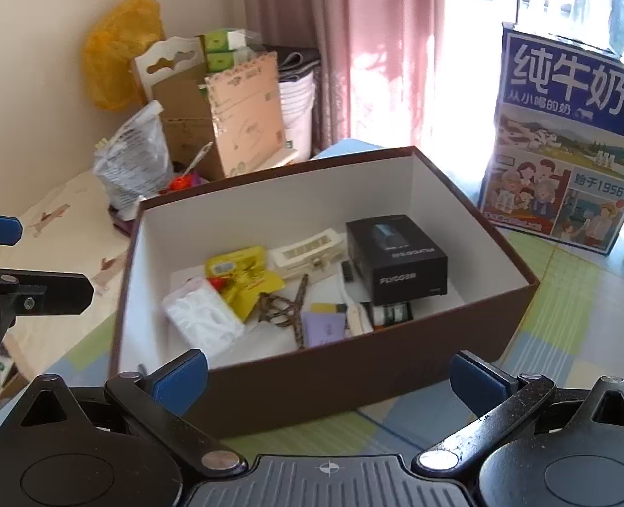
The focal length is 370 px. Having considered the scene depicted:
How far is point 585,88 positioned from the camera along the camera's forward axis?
0.998ft

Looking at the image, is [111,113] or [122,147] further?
[111,113]

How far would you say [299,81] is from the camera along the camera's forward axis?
1.365 m

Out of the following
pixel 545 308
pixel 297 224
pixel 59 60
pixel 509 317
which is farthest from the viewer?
pixel 59 60

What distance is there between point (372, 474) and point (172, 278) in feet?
1.471

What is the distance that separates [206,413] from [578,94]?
1.622ft

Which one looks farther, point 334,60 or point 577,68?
point 334,60

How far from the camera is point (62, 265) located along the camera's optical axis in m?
0.951

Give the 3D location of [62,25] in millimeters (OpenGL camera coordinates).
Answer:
(-1033, 932, -1040)

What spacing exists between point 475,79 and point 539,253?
3.848 feet

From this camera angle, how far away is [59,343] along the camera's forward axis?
725 millimetres

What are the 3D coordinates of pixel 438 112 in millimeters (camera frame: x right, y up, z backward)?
(504, 572, -1358)

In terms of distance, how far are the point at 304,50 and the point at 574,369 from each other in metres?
1.525

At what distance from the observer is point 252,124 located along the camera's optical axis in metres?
1.241

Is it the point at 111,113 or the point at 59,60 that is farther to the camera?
the point at 111,113

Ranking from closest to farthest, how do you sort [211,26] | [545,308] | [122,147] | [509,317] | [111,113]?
[509,317] < [545,308] < [122,147] < [111,113] < [211,26]

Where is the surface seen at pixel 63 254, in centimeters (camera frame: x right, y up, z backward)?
(-79.5, 0.2, -99.4)

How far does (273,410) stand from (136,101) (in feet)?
4.631

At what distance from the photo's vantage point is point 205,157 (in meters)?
1.155

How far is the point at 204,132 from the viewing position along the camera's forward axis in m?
1.101

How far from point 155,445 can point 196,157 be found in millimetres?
1140

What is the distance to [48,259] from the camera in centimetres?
97.9

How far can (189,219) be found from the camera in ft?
1.392
